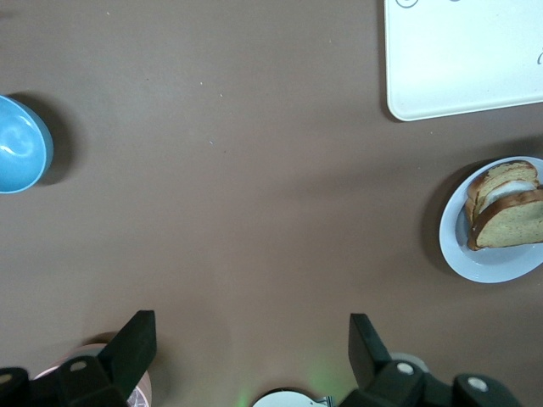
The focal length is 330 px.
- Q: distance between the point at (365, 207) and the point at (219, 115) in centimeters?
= 27.6
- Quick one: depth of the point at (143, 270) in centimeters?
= 55.9
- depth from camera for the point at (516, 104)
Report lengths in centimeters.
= 50.4
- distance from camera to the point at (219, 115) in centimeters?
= 48.9
